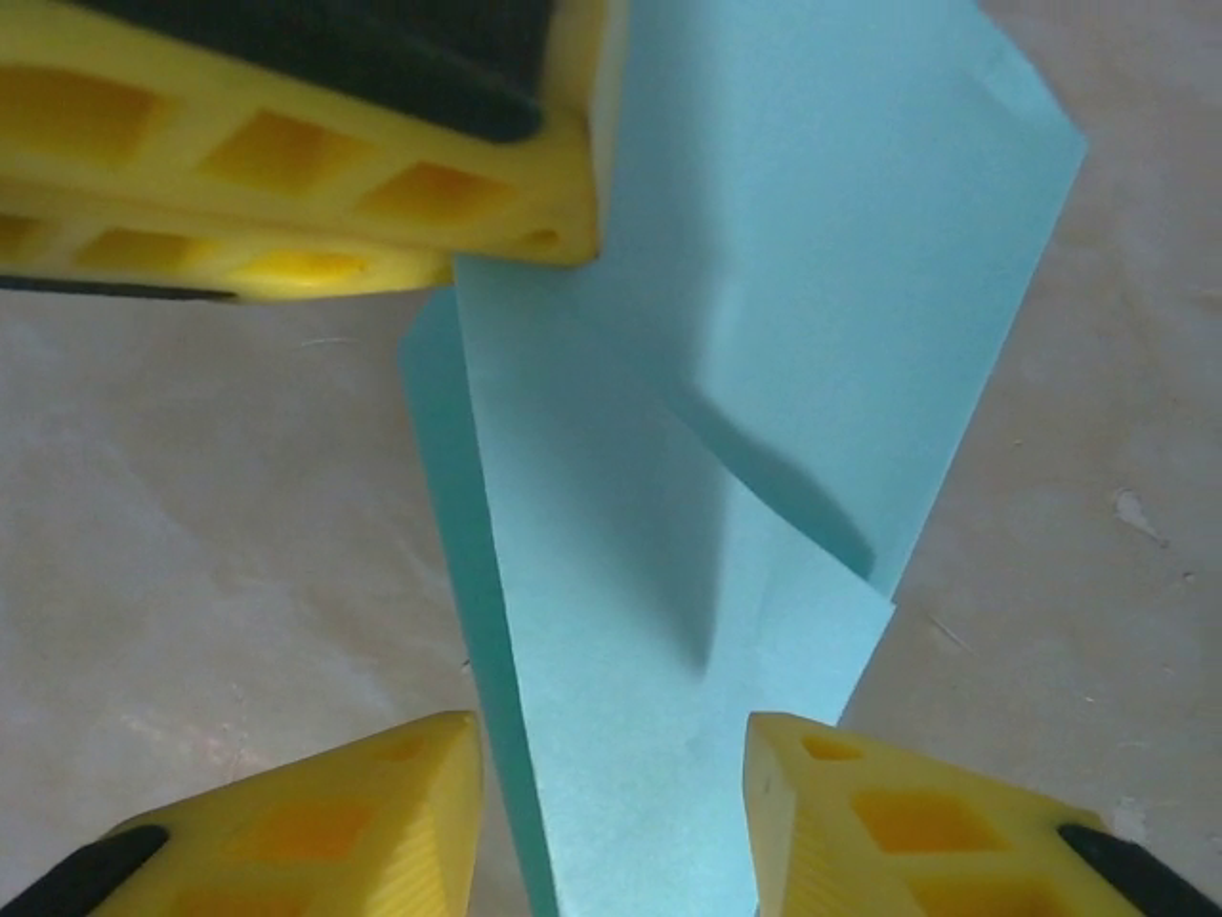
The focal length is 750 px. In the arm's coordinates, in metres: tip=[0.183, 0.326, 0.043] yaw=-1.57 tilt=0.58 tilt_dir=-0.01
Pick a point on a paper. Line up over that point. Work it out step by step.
Paper: pixel (764, 287)
Spot straight below the gripper: (614, 718)
Gap right in the picture ≈ 0.027 m
Gap up in the picture ≈ 0.072 m
Picture right, in the arm's axes = (cos(yaw), sin(yaw)) = (cos(-1.57), sin(-1.57)) = (0.001, -1.000)
Picture up, in the arm's axes = (-sin(yaw), cos(yaw)) = (1.000, 0.001)
Move = gap right * picture right + gap up * picture up = 0.027 * (0.001, -1.000) + 0.072 * (1.000, 0.001) = (0.072, -0.027) m
Goal = tip + move = (0.183, 0.326) + (0.072, -0.027) = (0.255, 0.299) m
Distance to move = sqrt(0.072^2 + (-0.027)^2) = 0.077 m
Lined up before the move (within 0.02 m)? 0.077 >= 0.02, so no
